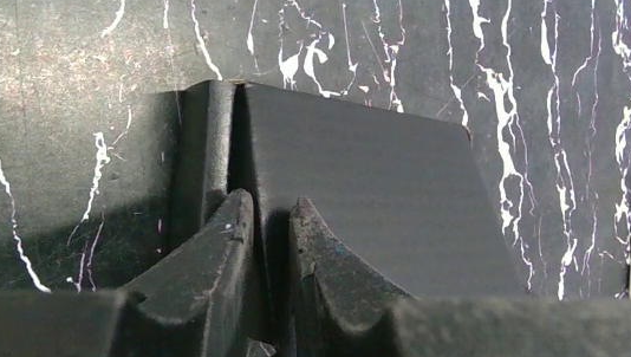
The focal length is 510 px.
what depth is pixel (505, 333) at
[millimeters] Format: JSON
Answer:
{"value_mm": 33}
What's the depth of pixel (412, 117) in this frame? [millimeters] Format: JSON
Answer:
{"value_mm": 207}
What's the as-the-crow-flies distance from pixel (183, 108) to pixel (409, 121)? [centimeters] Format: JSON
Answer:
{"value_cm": 8.9}
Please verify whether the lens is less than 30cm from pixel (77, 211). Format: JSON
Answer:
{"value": true}
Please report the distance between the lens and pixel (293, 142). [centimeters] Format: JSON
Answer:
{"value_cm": 16.3}
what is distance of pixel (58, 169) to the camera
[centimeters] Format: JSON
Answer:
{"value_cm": 14.8}
